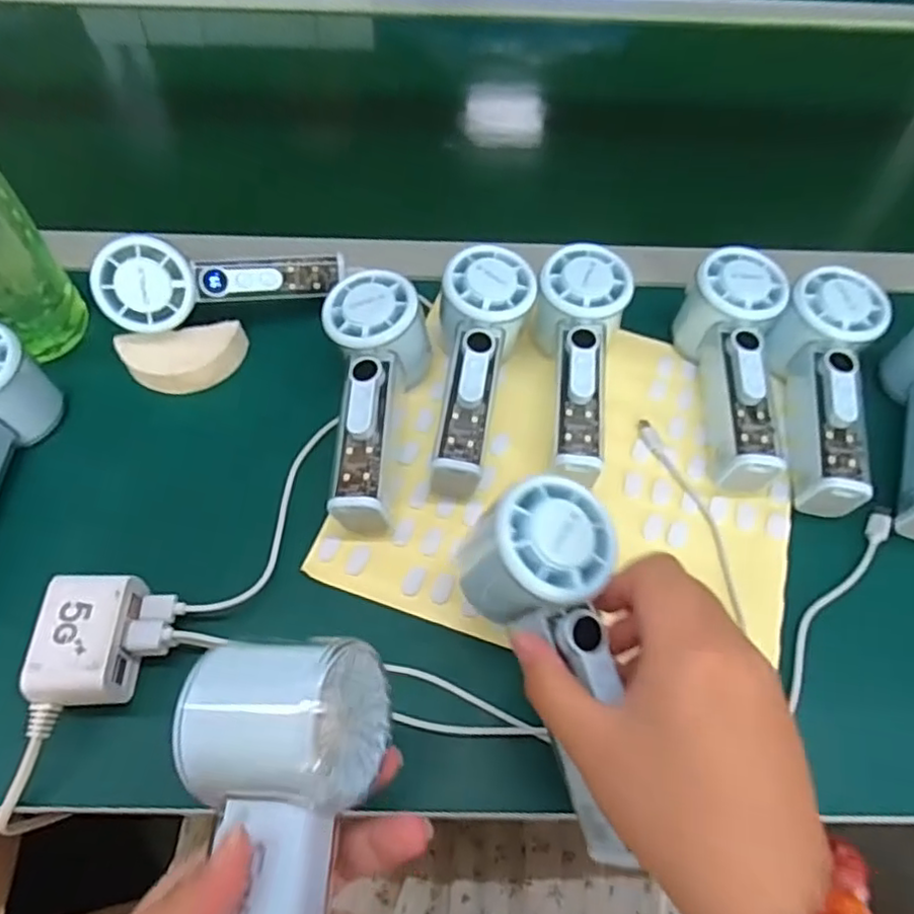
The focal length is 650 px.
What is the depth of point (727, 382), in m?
0.376
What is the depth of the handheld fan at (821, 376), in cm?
40.4
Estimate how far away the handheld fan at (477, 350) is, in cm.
40.2
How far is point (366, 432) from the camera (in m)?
0.363
